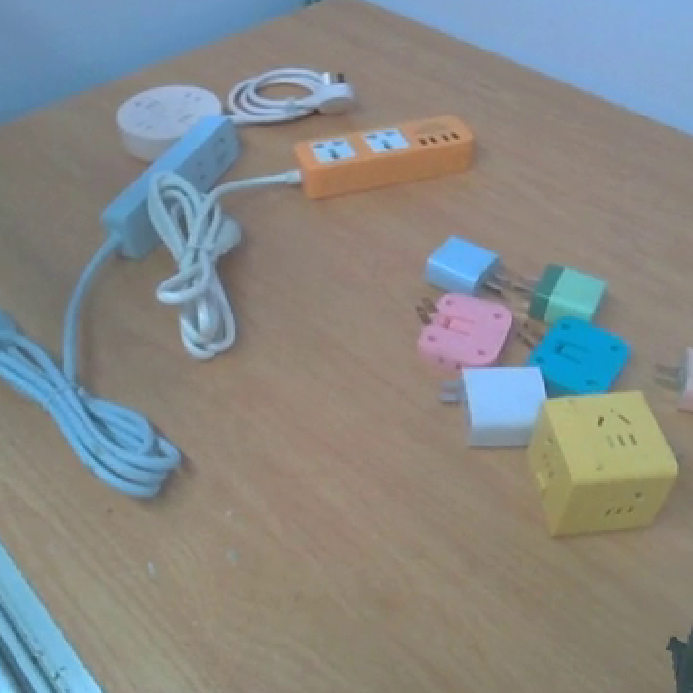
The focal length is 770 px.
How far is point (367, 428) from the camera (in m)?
0.498
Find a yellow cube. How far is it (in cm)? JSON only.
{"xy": [604, 461], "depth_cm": 40.3}
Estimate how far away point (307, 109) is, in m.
0.760
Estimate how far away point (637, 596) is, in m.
0.412
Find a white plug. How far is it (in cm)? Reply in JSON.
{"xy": [503, 404], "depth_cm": 47.2}
